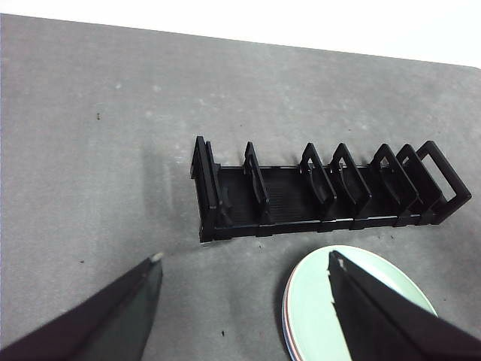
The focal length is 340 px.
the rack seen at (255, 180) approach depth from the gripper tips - 0.320 m.
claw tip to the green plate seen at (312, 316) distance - 0.331 m.
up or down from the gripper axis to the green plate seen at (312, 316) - Down.
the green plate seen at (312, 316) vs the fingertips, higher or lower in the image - Lower.
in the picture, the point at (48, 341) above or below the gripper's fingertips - Below.
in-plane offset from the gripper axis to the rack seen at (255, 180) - 0.012 m to the right, 0.088 m down.
